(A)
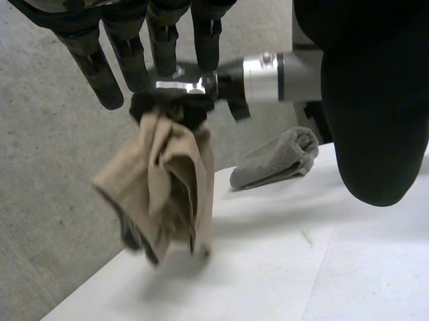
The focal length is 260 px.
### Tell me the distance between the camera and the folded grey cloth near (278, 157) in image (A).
0.596 meters

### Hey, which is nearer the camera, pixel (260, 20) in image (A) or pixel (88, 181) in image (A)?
Pixel (88, 181) in image (A)

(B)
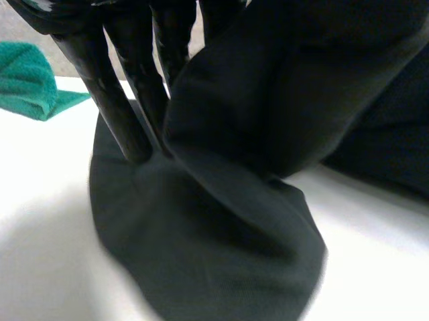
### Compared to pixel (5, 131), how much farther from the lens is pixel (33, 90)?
0.056 meters

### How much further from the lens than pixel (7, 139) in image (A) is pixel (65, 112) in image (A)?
0.099 meters

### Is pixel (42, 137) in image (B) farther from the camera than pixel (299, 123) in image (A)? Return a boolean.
False

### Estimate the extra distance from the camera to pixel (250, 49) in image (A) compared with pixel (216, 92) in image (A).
1.067 meters

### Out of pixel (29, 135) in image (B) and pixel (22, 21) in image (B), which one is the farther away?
Pixel (22, 21) in image (B)

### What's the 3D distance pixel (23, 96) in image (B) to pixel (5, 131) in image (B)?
0.071 meters

